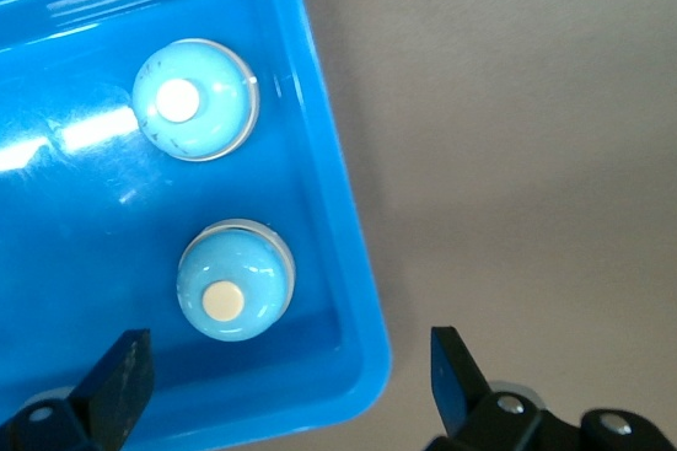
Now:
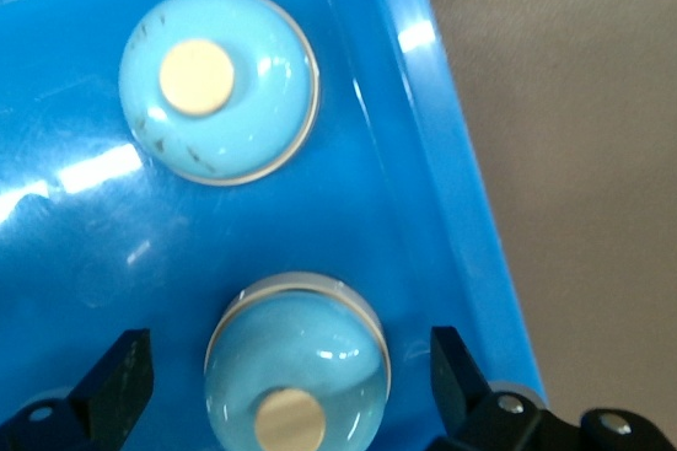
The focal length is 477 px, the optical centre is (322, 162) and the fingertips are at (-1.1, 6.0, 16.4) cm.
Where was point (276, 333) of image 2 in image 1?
[221, 252]
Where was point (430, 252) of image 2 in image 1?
[318, 212]
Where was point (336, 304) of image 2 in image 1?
[259, 238]
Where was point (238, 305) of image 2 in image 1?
[202, 236]
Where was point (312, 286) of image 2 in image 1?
[247, 227]
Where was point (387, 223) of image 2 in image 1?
[297, 191]
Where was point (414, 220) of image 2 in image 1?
[311, 191]
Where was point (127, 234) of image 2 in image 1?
[132, 188]
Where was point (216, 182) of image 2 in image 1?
[189, 159]
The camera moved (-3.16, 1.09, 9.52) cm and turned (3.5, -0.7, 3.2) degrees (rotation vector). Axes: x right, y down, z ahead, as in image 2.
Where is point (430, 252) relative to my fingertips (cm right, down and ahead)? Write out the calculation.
Same point in image 1: (318, 212)
Lens distortion: small
With the camera's turn undone = (318, 212) rotated by (-3.5, 0.7, -3.2) degrees = (327, 242)
Disparity in x = 327 − 430 = -103 px
Pixels from centre = 327 − 322 = 5 px
Depth = (focal length × move right − pixels from centre × move ahead) / disparity = (477 × (-3.16) − 5 × 9.52) / (-103) = (-1507.32 − 47.6) / (-103) = -1554.92 / (-103) = 15.1 cm
Right of the camera = (x − centre x) × depth / focal length = (430 − 322) × 15.1 / 477 = 3.4 cm
Down from the camera = (y − centre y) × depth / focal length = (252 − 162) × 15.1 / 477 = 2.8 cm
From the fingertips = (right, down, depth) − fingertips = (3.4, 2.8, 15.1) − (-1.1, 6.0, 16.4) = (4.5, -3.2, -1.3) cm
Would the fingertips close on that exact spot? no
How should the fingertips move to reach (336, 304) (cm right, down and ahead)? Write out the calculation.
Same point in image 1: (259, 238)
Lens distortion: small
With the camera's turn undone = (259, 238) rotated by (-3.5, 0.7, -3.2) degrees = (269, 271)
Disparity in x = 269 − 336 = -67 px
Pixels from centre = 269 − 322 = -53 px
Depth = (focal length × move right − pixels from centre × move ahead) / disparity = (477 × (-3.16) − (-53) × 9.52) / (-67) = (-1507.32 − (-504.56)) / (-67) = -1002.76 / (-67) = 15.0 cm
Right of the camera = (x − centre x) × depth / focal length = (336 − 322) × 15.0 / 477 = 0.4 cm
Down from the camera = (y − centre y) × depth / focal length = (304 − 162) × 15.0 / 477 = 4.5 cm
From the fingertips = (right, down, depth) − fingertips = (0.4, 4.5, 15.0) − (-1.1, 6.0, 16.4) = (1.5, -1.5, -1.4) cm
Would the fingertips close on that exact spot? maybe
